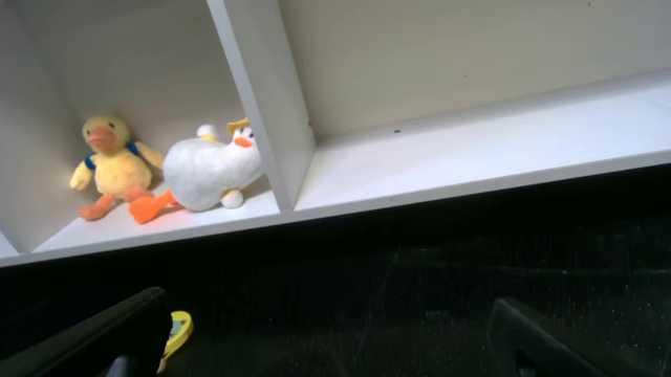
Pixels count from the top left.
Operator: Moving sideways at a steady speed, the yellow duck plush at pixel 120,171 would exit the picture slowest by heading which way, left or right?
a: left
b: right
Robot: b
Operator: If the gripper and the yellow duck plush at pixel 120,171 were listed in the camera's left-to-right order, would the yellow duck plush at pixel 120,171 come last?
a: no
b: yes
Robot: a
